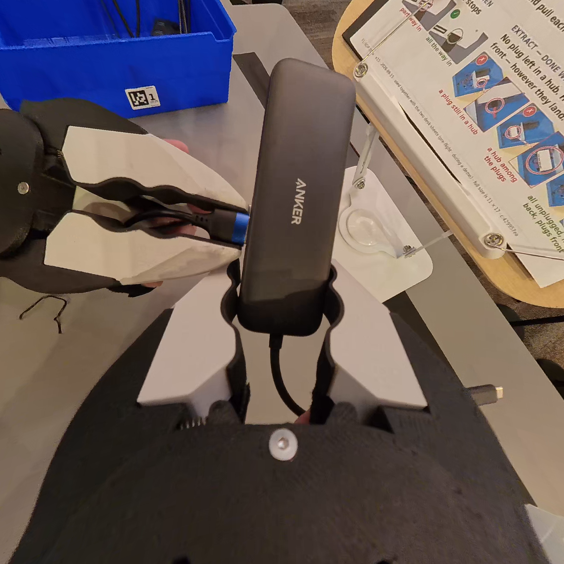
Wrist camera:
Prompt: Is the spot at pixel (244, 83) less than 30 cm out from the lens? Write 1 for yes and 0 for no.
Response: 0

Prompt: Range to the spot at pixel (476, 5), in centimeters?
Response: 18.9 cm.

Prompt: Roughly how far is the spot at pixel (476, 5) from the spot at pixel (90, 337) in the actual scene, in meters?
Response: 0.475 m.

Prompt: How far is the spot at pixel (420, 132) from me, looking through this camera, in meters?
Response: 0.211 m.

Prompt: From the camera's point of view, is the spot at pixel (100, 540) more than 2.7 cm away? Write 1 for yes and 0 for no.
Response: 1

